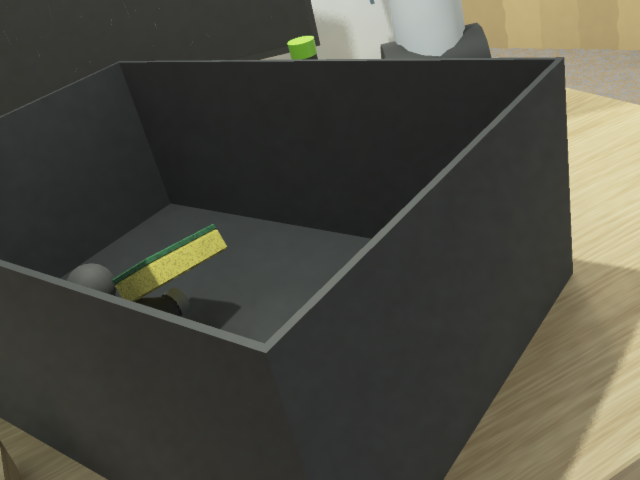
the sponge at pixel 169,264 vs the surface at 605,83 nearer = the sponge at pixel 169,264
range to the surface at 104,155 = 94 centimeters
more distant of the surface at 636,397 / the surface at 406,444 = the surface at 636,397
